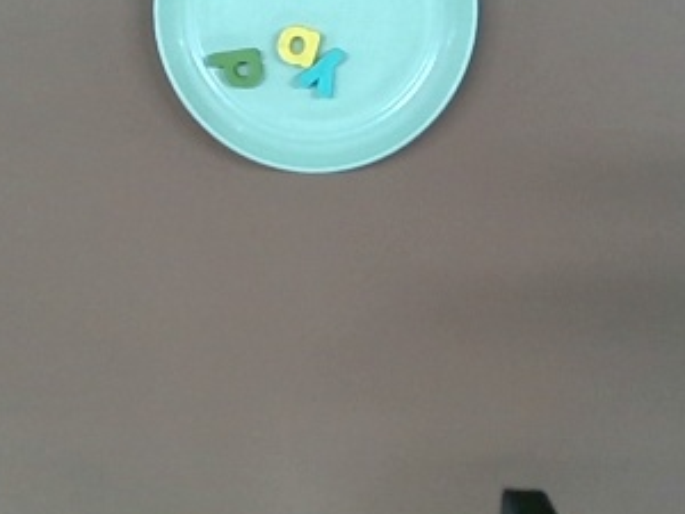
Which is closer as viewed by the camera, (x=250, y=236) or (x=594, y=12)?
(x=594, y=12)

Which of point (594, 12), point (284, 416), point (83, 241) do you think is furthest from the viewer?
point (284, 416)

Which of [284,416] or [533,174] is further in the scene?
[284,416]

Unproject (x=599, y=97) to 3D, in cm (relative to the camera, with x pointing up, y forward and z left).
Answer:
(10.4, 57.5, -16.7)

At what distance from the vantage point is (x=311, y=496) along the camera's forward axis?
2.209ft

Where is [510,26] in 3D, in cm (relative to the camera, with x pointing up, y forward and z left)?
(14.7, 55.8, -10.7)

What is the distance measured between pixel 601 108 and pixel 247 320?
10.97 inches

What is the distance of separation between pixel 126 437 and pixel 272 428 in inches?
4.24

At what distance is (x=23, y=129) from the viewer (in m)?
0.57

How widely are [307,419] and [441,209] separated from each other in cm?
18.3

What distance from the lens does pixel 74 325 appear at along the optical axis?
623 millimetres

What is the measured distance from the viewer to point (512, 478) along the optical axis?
67.0cm

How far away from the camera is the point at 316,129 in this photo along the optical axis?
1.874 feet

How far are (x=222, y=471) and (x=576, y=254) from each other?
30.0 cm

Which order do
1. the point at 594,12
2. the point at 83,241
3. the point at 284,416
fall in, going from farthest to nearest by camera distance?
the point at 284,416 > the point at 83,241 > the point at 594,12

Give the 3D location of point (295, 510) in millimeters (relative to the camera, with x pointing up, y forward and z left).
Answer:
(-189, 677, 36)

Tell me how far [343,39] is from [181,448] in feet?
1.05

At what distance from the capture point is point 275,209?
1.957ft

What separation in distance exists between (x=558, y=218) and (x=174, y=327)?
27.5 cm

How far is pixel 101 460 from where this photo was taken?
2.166 ft

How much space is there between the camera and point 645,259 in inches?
24.13

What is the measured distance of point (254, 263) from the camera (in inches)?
24.01

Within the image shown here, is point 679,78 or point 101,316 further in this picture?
point 101,316
